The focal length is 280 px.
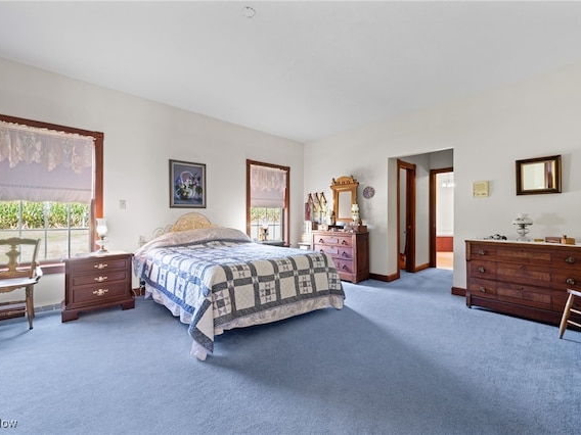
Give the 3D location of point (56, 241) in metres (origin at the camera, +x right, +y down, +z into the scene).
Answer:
(-3.03, 0.31, 3.65)

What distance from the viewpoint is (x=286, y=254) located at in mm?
3412

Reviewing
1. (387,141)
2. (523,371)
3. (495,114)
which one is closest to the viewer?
(523,371)

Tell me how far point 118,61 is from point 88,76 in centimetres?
70

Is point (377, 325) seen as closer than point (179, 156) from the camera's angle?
Yes

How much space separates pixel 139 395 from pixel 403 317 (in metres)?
2.77

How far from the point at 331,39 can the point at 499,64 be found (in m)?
2.10

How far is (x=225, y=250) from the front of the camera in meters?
3.82

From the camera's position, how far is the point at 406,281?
17.2 feet

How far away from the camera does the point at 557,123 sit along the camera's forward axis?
3500 millimetres

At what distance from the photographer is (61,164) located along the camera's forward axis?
360 centimetres

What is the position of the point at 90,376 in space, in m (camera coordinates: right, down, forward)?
(-1.47, 1.17, 2.07)

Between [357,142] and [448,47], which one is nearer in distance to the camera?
[448,47]

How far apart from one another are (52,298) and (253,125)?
161 inches

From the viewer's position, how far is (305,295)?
3283 mm

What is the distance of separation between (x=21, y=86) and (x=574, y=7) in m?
5.66

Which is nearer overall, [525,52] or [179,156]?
[525,52]

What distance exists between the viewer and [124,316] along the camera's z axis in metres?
3.32

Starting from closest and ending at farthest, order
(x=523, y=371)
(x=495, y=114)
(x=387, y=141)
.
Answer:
(x=523, y=371) → (x=495, y=114) → (x=387, y=141)

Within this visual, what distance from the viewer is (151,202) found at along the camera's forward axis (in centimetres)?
436

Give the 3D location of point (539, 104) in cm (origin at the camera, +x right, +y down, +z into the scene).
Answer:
(315, -143, 363)

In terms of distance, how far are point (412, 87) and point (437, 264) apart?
454 cm

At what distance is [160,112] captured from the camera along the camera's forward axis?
14.5 feet
